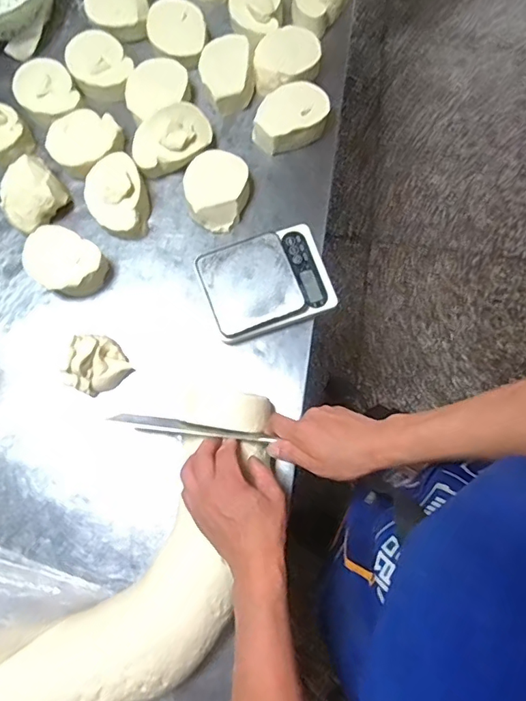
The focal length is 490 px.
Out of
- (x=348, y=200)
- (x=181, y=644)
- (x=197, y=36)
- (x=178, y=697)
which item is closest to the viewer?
(x=181, y=644)

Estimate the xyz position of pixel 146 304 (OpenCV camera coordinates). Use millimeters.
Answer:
(-174, -69, 722)

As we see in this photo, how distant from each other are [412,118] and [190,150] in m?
1.410

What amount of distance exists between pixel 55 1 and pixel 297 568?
1331 millimetres

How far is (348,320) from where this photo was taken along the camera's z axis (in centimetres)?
157.8

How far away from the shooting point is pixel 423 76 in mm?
1894

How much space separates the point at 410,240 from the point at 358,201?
0.232 metres

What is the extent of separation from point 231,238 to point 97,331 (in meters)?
0.244

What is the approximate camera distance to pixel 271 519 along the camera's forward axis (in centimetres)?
48.4

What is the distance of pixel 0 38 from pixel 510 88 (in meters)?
1.832

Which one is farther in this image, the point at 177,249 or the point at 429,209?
the point at 429,209

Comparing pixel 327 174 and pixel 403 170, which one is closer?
pixel 327 174

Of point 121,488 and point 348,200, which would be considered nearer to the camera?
point 121,488

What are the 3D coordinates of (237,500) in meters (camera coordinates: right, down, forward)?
(-0.025, 0.149, 0.484)

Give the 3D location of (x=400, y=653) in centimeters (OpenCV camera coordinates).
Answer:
(9.6, 21.3, 34.2)

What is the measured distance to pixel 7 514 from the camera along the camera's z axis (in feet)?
2.102

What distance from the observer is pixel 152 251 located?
732 mm

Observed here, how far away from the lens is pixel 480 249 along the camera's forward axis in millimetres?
1659

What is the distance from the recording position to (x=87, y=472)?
2.155 ft

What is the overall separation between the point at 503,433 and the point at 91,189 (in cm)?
63.1

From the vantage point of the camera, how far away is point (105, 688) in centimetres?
51.4

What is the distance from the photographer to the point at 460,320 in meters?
1.592

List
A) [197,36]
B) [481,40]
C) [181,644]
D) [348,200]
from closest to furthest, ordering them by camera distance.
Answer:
[181,644]
[197,36]
[348,200]
[481,40]
